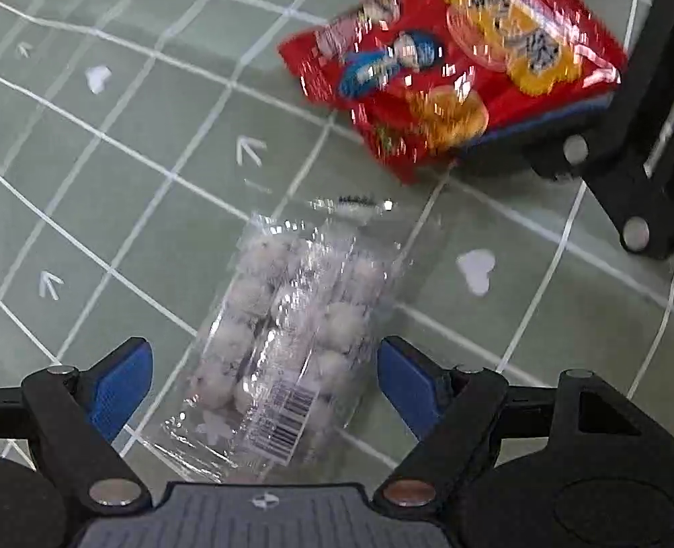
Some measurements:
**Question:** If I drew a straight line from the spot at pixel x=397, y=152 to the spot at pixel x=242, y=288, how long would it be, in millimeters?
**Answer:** 67

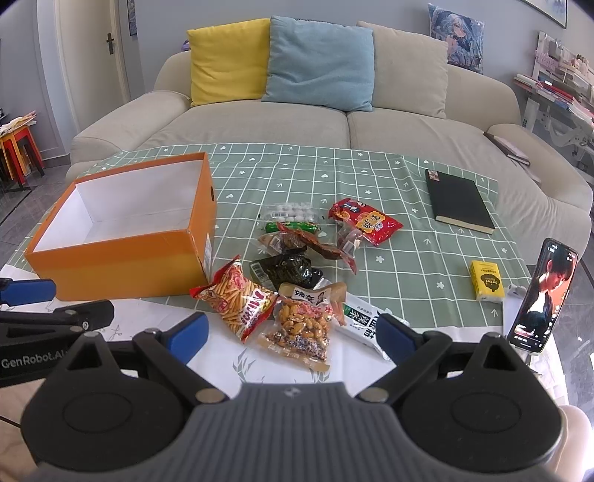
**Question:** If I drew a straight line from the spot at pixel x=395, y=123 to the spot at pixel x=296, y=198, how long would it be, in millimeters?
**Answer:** 589

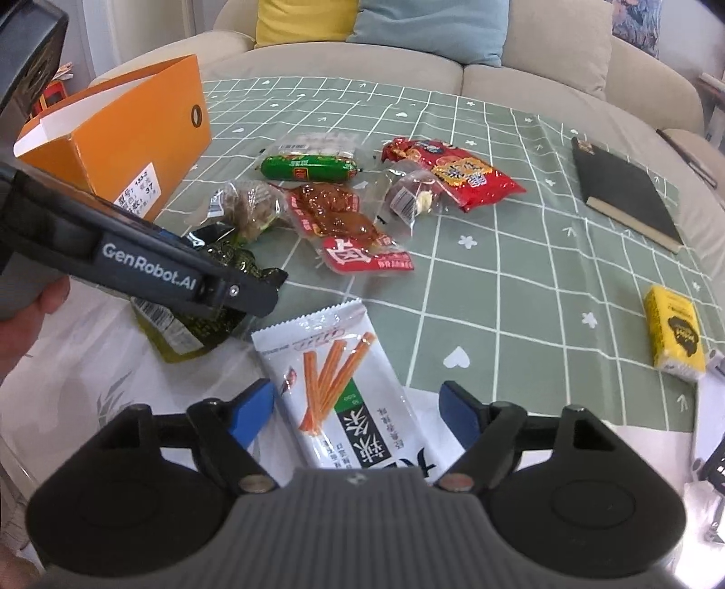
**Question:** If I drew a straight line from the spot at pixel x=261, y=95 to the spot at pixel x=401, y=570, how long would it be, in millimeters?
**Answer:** 601

